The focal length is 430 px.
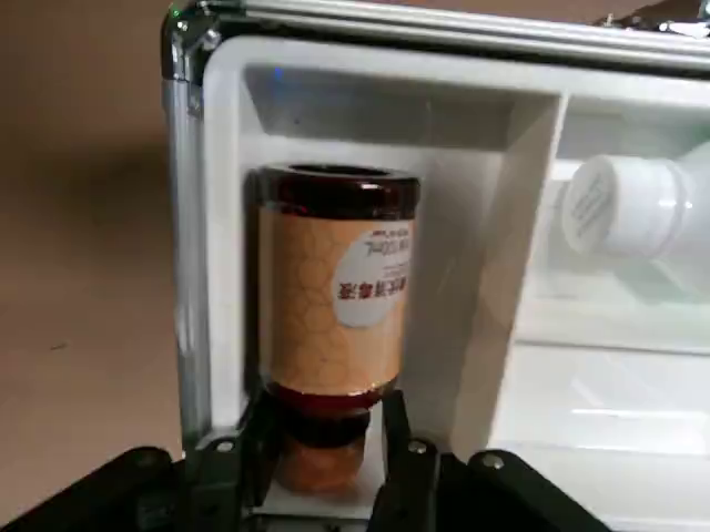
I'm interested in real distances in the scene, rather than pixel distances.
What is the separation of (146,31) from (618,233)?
0.696ft

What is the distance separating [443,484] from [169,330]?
7.60 inches

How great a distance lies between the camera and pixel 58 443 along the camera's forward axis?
0.267 m

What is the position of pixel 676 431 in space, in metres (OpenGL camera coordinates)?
(0.131, -0.066, -0.175)

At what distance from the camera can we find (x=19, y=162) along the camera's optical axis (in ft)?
0.702

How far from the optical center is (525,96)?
0.358ft

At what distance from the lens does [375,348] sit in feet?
0.393

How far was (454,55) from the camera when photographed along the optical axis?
3.87 inches

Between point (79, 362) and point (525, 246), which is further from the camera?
point (79, 362)

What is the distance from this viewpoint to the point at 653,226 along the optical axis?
0.113 metres

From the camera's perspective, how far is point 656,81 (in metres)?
0.099

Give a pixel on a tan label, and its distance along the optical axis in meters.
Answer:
(333,300), 0.111 meters

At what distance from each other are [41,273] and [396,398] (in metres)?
0.211

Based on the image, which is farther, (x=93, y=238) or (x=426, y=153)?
(x=93, y=238)

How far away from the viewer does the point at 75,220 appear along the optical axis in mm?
223

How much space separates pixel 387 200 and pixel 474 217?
5.3 centimetres

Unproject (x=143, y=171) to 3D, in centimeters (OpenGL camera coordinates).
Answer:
(-10.8, 5.1, -21.6)

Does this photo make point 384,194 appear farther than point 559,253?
No
